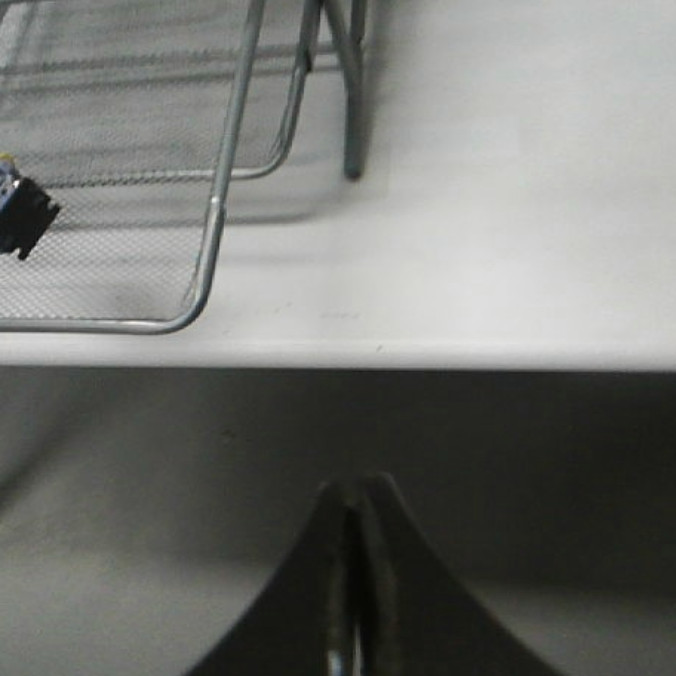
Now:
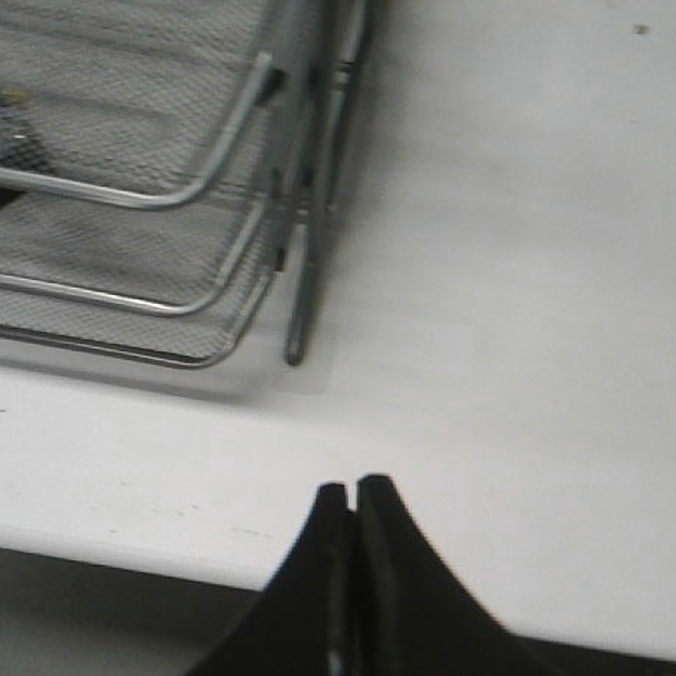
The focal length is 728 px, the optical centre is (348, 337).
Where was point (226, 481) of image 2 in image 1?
[309, 282]
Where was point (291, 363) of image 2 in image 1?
[352, 180]
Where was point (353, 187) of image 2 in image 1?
[388, 31]
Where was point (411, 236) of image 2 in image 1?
[446, 56]
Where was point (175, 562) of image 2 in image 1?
[277, 351]
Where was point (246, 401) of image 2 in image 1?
[318, 218]
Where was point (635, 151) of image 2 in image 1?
out of view
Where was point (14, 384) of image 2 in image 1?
[130, 244]
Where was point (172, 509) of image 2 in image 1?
[268, 311]
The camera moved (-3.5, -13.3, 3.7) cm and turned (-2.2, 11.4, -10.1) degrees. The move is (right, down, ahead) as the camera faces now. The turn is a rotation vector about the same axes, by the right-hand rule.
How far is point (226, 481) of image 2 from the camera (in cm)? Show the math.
Match in image 1: (309, 282)
Lens distortion: small
With the camera's turn undone = (309, 282) rotated by (2.2, -11.4, 10.1) degrees = (174, 233)
Disparity in y = 233 − 481 = -248 px
Pixels from centre = 233 − 337 = -104 px
Depth = (focal length × move down − pixels from centre × move ahead) ÷ disparity = (728 × (-13.3) − (-104) × 3.7) ÷ (-248) = (-9682.4 − (-384.8)) ÷ (-248) = -9297.6 ÷ (-248) = 37.5 cm
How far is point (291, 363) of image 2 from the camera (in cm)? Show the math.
Match in image 1: (352, 180)
Lens distortion: small
With the camera's turn undone = (352, 180) rotated by (2.2, -11.4, 10.1) degrees = (236, 138)
Disparity in y = 138 − 363 = -225 px
Pixels from centre = 138 − 337 = -199 px
Depth = (focal length × move down − pixels from centre × move ahead) ÷ disparity = (728 × (-13.3) − (-199) × 3.7) ÷ (-225) = (-9682.4 − (-736.3)) ÷ (-225) = -8946.1 ÷ (-225) = 39.8 cm
